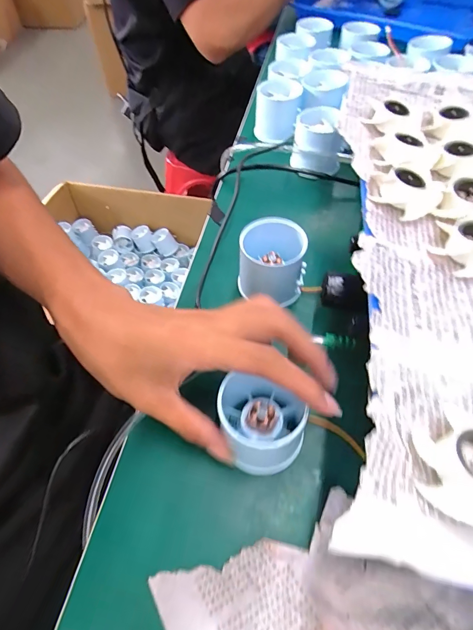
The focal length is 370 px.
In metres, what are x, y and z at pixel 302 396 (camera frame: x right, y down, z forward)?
(0.034, 0.042, 0.190)

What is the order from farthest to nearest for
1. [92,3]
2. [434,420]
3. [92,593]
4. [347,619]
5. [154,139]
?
[92,3] → [154,139] → [92,593] → [347,619] → [434,420]

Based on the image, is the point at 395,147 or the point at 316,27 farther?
the point at 316,27

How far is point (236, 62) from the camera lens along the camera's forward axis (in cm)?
83.8

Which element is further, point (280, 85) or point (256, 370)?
point (280, 85)

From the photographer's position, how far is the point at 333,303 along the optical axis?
10.65 inches

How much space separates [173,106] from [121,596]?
939 millimetres

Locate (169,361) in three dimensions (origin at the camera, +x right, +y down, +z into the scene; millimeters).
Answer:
(-37, 25, 200)

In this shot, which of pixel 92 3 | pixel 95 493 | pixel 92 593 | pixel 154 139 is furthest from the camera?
pixel 92 3

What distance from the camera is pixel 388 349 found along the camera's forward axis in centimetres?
17.1

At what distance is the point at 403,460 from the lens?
0.143 m

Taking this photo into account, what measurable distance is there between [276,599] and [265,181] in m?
0.352

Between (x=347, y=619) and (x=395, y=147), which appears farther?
(x=395, y=147)

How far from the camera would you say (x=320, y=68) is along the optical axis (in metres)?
0.447

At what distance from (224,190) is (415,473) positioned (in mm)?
346

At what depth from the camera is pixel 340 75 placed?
0.425 m

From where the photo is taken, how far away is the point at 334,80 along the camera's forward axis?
43.6 centimetres

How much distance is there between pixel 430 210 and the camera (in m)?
0.232

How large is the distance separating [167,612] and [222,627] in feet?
0.097

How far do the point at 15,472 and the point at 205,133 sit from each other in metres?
0.820

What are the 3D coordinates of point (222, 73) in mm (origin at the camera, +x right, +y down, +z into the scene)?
(-32, -571, 865)

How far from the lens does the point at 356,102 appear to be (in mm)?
305

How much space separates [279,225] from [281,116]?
0.677 feet
